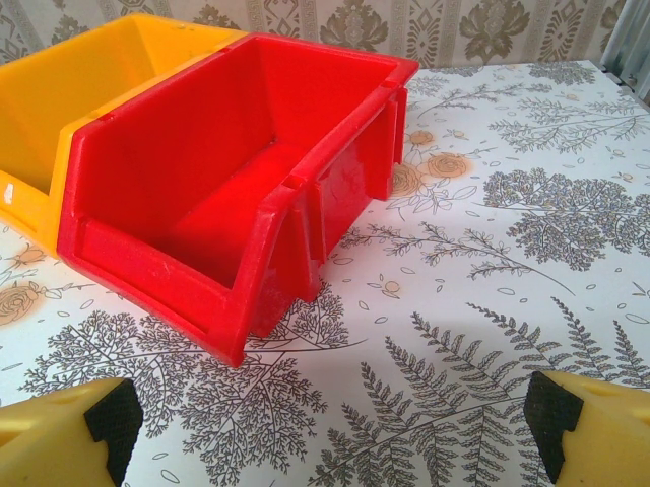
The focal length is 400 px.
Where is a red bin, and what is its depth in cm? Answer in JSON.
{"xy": [213, 190], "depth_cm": 26.9}
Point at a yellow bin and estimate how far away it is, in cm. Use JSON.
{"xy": [55, 90], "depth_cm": 27.3}
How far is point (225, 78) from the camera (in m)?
0.248
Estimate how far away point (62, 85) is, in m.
0.276
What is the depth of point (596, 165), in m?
0.273
